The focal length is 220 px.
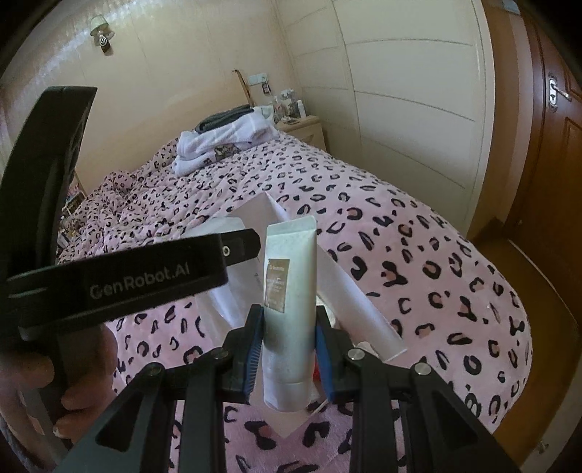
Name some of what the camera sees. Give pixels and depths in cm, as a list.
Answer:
- white cream tube (288, 291): 10.2 cm

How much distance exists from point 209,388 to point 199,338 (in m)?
0.31

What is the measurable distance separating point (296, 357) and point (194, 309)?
12.40 inches

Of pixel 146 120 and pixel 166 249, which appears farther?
pixel 146 120

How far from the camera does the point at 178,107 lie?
4.403 ft

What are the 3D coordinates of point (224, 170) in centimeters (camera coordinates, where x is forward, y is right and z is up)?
(81.6, -24.1, 31.5)

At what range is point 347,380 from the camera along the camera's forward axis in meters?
0.07

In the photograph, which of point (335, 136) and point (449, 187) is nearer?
point (449, 187)

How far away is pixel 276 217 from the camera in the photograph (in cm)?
24.3

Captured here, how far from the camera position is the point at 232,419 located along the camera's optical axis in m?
0.24

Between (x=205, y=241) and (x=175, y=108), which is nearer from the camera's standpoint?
(x=205, y=241)

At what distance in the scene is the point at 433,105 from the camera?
1.998 feet

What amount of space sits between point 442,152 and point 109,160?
7.337ft

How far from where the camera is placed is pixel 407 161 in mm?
951

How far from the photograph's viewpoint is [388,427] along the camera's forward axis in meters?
0.04

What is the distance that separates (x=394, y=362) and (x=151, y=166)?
138.6 centimetres

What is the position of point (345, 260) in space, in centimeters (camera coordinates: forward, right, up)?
(36.6, 9.9, -1.6)

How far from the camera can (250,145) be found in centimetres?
94.6
